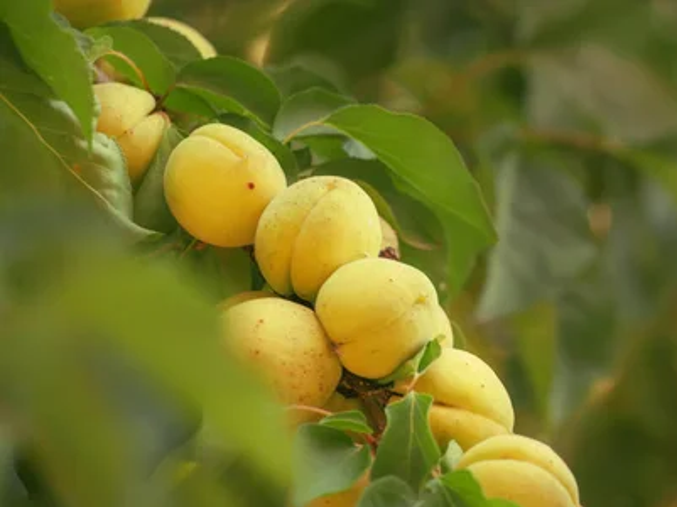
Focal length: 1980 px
The estimated depth of the green leaf at <424, 176> from the camera is 70.0cm.
The estimated distance from the dark shaded leaf at <407, 441> to the green leaf at <424, 176> is 13.9cm.
For the dark shaded leaf at <407, 441> versus pixel <134, 71>, the deeper object is pixel <134, 71>.
A straight line from pixel <206, 332> to pixel <134, 71> would be 28.4cm long.
